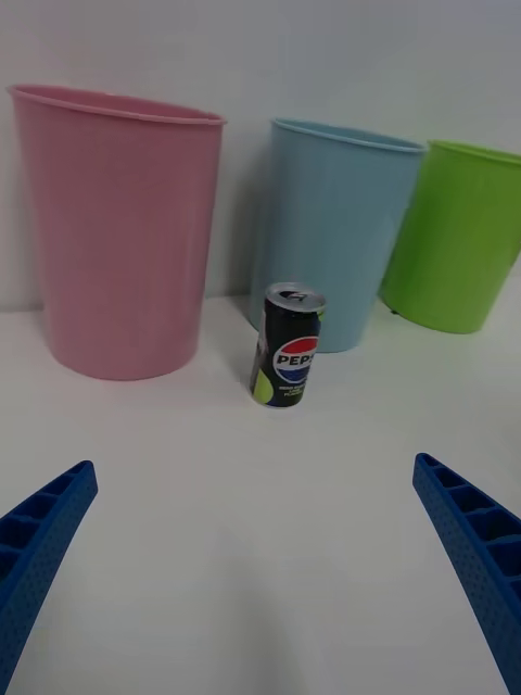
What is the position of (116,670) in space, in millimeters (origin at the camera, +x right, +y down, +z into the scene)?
(-66, 150, 197)

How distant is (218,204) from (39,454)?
0.343m

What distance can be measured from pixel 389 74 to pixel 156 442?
1.644 ft

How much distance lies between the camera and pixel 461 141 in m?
0.606

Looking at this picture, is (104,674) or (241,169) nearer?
(104,674)

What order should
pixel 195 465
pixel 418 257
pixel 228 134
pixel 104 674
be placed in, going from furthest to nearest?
pixel 418 257, pixel 228 134, pixel 195 465, pixel 104 674

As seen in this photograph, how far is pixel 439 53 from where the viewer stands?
52.0 cm

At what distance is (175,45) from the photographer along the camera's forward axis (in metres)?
0.408

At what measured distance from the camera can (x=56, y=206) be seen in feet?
1.020

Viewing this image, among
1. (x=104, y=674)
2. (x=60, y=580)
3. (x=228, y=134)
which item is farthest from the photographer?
(x=228, y=134)

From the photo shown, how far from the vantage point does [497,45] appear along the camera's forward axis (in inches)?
21.46

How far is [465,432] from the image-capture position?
391 millimetres

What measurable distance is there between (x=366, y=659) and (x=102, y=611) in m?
0.137

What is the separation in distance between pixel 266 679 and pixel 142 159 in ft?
1.033

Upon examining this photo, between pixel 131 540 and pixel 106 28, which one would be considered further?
pixel 106 28

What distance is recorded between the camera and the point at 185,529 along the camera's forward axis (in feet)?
0.873

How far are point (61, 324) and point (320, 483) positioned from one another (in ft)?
0.847

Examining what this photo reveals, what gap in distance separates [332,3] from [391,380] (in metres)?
0.402

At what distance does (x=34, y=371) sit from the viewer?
38.9 centimetres

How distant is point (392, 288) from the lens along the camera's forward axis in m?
0.618

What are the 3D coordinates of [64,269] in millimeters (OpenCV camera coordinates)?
(-155, -64, 339)

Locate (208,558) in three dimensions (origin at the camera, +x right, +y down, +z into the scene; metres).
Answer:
(-0.030, 0.124, 0.251)

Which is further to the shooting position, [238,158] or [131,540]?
[238,158]
